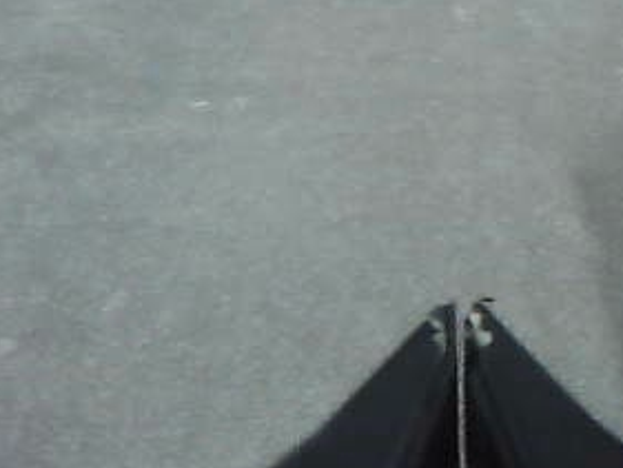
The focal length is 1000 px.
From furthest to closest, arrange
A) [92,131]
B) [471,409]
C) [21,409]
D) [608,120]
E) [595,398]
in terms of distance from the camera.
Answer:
[92,131] → [608,120] → [21,409] → [595,398] → [471,409]

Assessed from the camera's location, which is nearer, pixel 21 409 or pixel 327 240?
pixel 21 409

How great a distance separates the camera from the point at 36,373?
308 millimetres

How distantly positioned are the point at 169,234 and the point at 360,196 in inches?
2.55

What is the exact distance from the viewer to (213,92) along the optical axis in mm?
420

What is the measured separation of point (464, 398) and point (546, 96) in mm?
290

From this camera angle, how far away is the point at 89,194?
37.5cm

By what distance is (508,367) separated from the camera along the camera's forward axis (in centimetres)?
11.0

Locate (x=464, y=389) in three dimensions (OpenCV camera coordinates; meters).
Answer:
(0.017, 0.018, 0.115)

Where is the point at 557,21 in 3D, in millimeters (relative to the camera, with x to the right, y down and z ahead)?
(109, -95, 434)

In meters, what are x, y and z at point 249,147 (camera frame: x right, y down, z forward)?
(-0.023, -0.033, 0.385)

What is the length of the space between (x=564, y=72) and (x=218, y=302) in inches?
6.92

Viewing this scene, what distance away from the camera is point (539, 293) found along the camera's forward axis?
30.2 centimetres

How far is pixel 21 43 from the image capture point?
0.475 meters

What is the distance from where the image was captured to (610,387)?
271 mm

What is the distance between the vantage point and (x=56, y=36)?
47.5cm

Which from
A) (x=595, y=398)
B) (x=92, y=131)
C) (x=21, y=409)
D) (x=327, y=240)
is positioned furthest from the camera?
(x=92, y=131)

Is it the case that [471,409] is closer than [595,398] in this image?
Yes

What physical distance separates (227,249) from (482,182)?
90 millimetres

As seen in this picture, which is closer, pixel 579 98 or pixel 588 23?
pixel 579 98

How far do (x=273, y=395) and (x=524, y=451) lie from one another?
0.652ft

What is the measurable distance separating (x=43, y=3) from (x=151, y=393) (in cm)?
27.6

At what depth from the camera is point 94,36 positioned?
470mm
